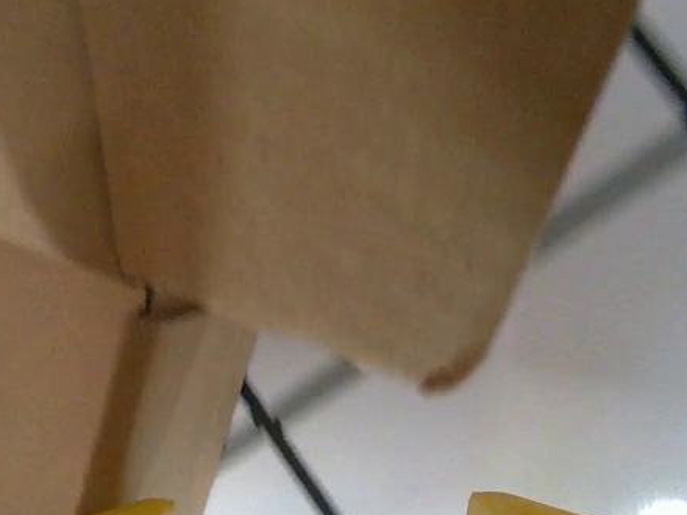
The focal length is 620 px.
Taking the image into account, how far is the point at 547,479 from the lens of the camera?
0.386 feet

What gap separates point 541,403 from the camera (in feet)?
0.386

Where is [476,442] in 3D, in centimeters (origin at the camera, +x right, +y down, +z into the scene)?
(2.6, 3.6, 12.0)

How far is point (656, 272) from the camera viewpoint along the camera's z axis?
4.46 inches

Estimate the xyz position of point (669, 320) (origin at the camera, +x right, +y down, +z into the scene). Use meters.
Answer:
(0.058, 0.011, 0.113)

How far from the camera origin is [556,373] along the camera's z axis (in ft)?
0.384

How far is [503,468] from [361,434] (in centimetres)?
2.9

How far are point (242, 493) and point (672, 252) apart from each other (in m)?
0.098

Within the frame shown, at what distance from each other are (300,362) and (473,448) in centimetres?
3.9

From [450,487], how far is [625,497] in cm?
3.2

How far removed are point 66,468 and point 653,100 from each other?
0.146 metres

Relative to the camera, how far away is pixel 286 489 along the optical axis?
0.426 ft

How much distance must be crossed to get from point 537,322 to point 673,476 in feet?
0.121

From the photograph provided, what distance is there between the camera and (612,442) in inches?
4.53

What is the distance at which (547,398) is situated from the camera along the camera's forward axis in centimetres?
11.7

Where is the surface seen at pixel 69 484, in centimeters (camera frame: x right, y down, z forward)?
(-6.5, 5.4, 13.9)

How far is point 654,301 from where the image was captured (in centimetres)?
11.3

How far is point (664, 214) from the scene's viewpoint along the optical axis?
11.3 cm
